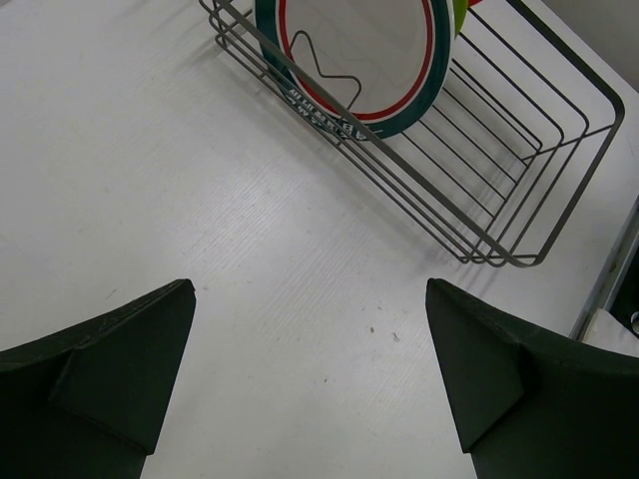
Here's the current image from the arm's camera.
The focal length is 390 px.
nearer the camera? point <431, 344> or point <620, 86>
point <431, 344>
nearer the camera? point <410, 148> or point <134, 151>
point <134, 151>
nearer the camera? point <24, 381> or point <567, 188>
point <24, 381>
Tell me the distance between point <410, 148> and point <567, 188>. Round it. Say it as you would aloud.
twenty-four centimetres
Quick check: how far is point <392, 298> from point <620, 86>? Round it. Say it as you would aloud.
fifty-two centimetres
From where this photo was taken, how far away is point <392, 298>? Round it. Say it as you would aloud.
forty-two centimetres
